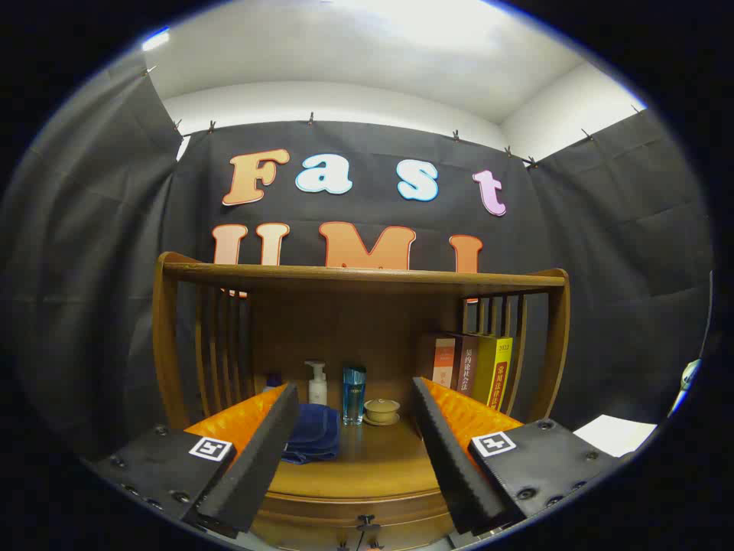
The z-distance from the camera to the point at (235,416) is 9 cm.
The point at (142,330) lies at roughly 64 cm from the camera.
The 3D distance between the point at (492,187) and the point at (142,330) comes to 171 cm.
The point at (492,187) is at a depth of 107 cm.
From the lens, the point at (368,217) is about 93 cm away.
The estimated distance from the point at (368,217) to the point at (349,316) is 48 cm.
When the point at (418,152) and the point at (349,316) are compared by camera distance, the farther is the point at (418,152).
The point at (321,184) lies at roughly 94 cm from the camera.
